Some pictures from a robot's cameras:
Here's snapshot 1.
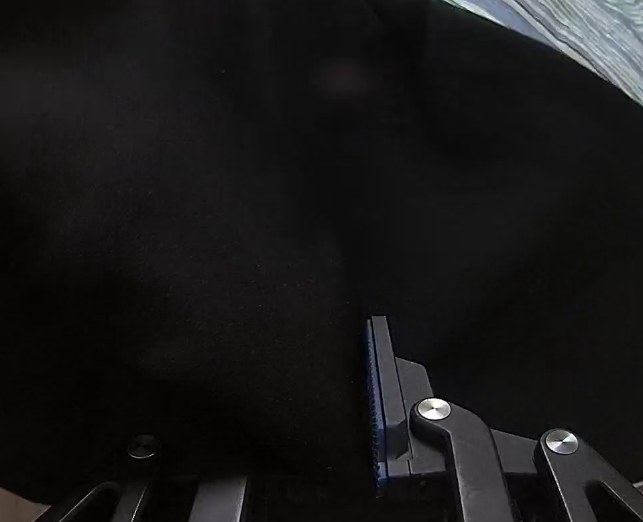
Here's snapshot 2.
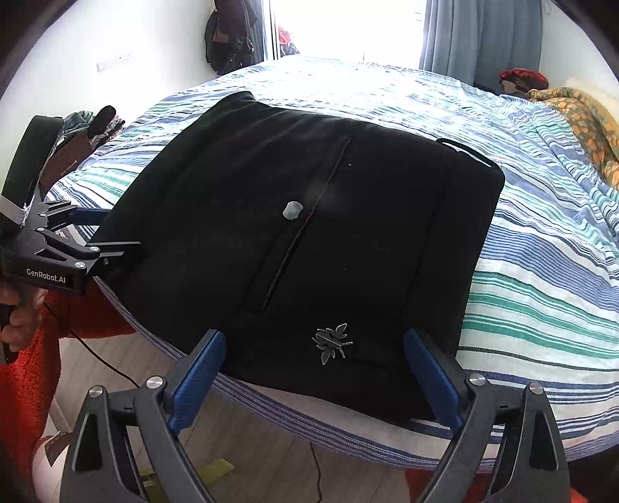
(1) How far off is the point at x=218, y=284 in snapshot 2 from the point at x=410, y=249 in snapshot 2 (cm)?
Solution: 10.6 cm
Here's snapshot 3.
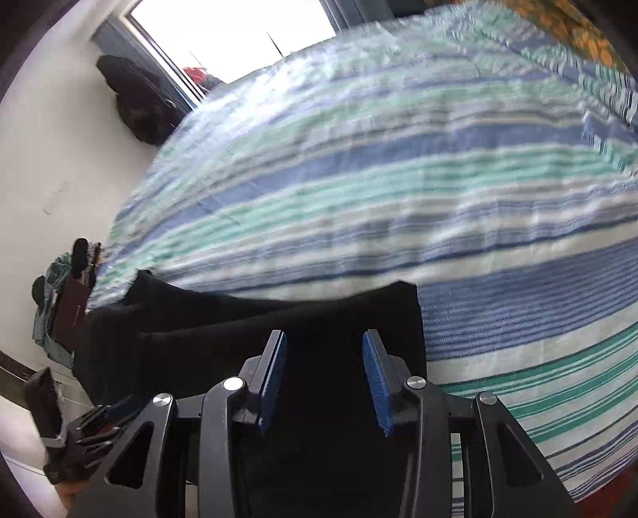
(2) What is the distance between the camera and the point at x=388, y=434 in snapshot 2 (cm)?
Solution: 9.7 cm
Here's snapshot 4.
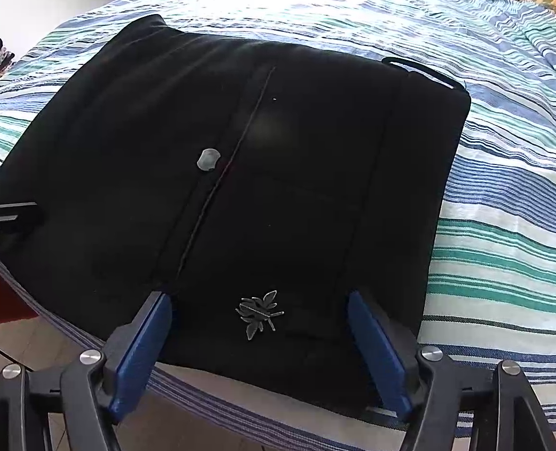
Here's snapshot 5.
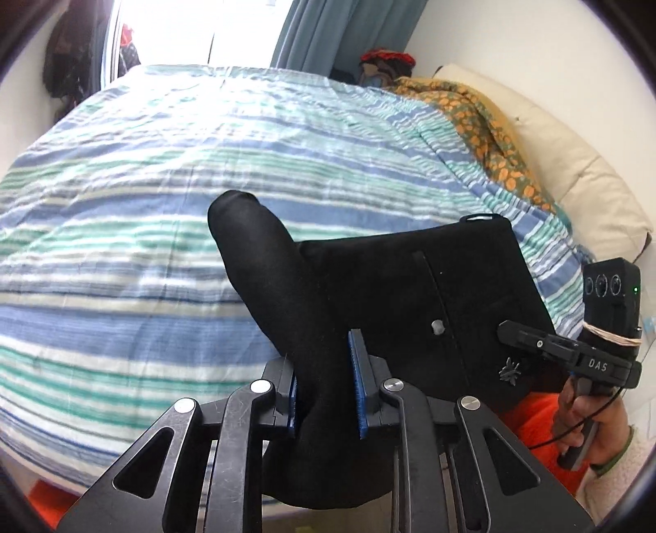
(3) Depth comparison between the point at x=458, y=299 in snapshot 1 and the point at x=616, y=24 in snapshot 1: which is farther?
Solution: the point at x=616, y=24 in snapshot 1
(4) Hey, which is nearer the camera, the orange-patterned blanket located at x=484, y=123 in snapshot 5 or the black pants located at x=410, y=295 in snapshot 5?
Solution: the black pants
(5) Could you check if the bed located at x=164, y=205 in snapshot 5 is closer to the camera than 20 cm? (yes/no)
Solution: no
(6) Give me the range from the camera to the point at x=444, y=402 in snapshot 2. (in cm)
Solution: 6.3 cm
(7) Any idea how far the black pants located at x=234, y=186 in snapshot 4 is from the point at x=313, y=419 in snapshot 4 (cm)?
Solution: 10.8 cm
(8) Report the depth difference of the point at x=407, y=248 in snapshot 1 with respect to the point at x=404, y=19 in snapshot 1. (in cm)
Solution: -2.9 cm
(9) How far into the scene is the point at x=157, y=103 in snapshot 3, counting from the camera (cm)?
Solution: 148.6 cm
